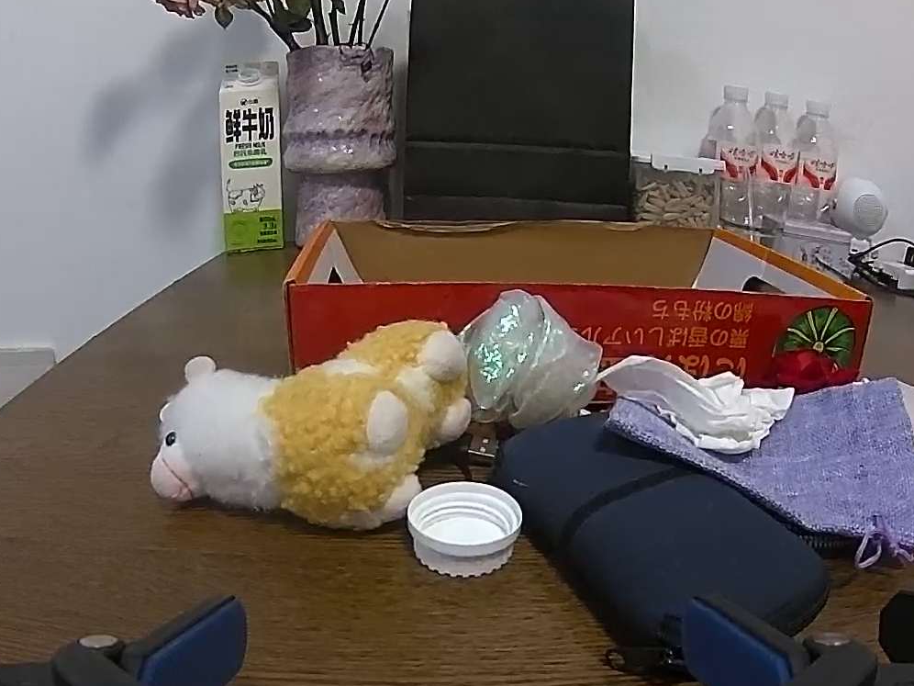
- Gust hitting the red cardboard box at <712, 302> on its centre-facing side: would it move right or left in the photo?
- Right
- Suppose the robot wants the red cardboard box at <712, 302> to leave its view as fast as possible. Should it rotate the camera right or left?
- Left
